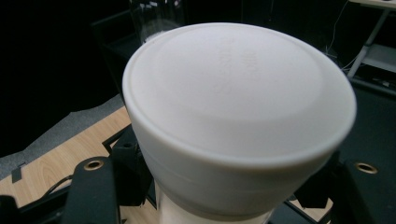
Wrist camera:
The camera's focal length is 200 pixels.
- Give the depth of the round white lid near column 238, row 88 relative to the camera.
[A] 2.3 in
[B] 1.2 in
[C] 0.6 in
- A
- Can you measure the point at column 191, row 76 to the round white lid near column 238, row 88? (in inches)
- 0.6 in.
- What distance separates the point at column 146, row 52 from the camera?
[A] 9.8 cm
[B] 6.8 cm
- B
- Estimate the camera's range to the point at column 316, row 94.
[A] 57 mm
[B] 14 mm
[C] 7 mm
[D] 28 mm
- A
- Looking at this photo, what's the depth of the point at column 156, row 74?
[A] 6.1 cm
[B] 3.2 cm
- A
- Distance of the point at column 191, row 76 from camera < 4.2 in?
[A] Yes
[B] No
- A
